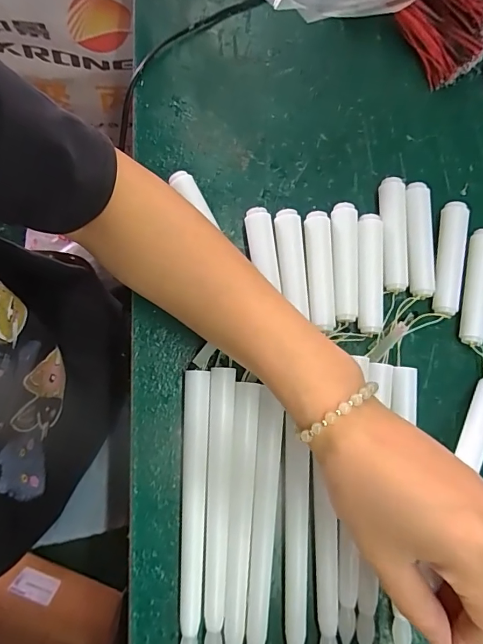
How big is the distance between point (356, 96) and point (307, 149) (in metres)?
0.070

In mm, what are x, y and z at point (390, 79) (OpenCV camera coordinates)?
(132, -216, 372)

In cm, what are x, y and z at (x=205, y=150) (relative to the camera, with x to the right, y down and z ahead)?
(-3.0, -14.2, 34.2)

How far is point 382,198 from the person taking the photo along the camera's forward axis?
0.329m

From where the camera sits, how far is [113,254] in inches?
10.21

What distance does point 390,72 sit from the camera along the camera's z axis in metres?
0.373

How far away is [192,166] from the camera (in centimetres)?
33.9

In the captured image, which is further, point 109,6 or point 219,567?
point 109,6

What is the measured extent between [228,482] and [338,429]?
106 millimetres

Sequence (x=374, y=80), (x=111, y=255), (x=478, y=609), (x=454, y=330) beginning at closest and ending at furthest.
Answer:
(x=478, y=609) < (x=111, y=255) < (x=454, y=330) < (x=374, y=80)

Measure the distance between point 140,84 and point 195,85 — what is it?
4.7 cm

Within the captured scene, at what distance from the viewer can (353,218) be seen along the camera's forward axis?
1.066 ft

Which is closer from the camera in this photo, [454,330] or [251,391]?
[251,391]

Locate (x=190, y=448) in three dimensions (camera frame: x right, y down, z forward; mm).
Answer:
(-34, 82, 294)

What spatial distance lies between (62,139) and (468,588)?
0.913 ft

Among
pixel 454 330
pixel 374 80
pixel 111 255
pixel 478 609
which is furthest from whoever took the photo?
pixel 374 80

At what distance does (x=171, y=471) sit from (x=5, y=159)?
0.688 feet

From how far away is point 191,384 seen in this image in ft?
0.952

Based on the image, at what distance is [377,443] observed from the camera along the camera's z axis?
21.1 centimetres

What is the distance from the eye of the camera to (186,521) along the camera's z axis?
0.933 ft

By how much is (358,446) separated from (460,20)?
0.383m

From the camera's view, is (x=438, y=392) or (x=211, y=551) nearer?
(x=211, y=551)

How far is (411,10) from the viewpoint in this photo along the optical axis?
0.357 metres
